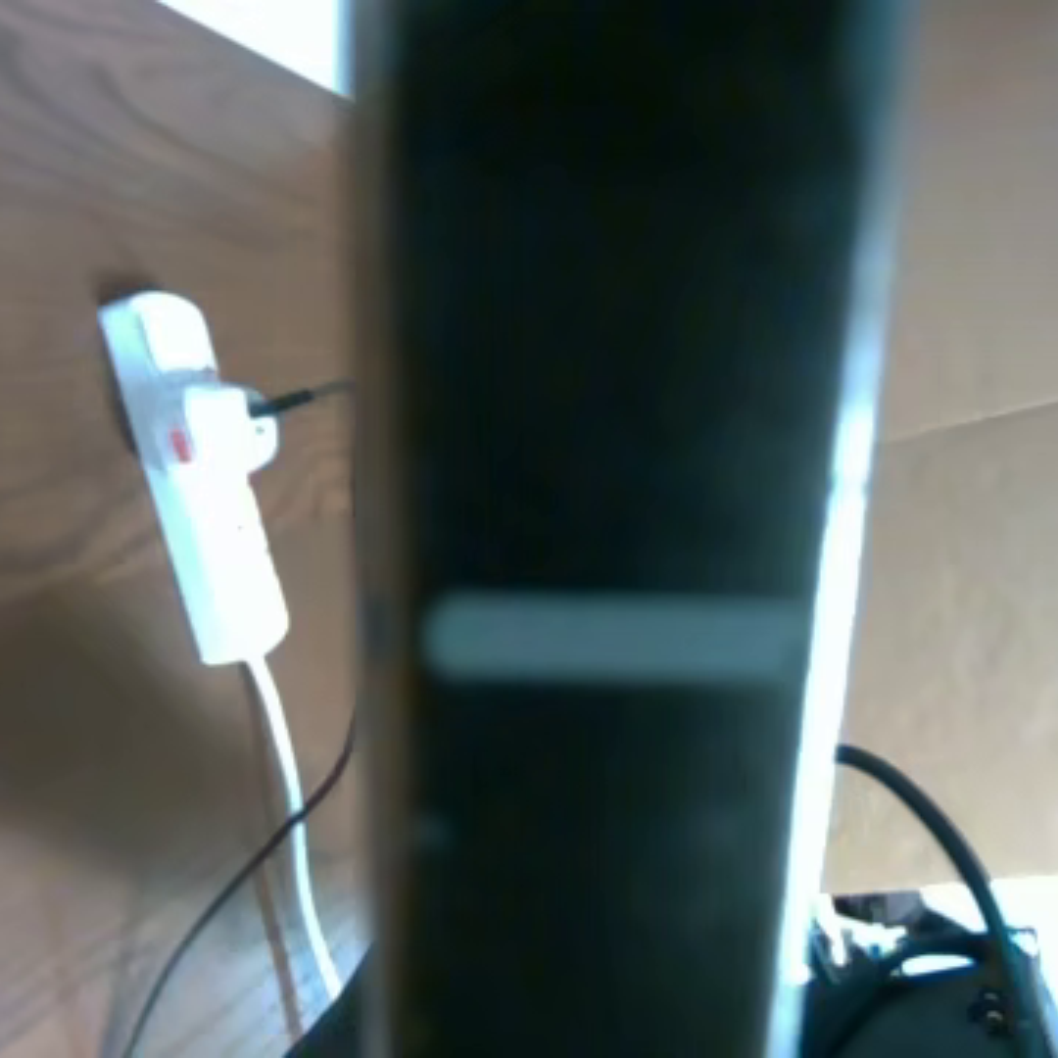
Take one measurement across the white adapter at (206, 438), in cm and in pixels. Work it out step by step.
Actual size ~ 21.0 cm
Edge pixels: (161, 292), (272, 649)
Size in the image = sqrt((272 - 161)**2 + (649 - 292)**2) = 374 px
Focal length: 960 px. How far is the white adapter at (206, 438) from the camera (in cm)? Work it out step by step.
Depth = focal length * actual size / size in the image = 960 * 21.0 / 374 = 53.9 cm
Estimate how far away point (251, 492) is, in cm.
57.5
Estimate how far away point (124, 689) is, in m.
0.482
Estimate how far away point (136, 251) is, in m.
0.558
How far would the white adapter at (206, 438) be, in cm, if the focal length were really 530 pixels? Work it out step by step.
Depth = focal length * actual size / size in the image = 530 * 21.0 / 374 = 29.8 cm
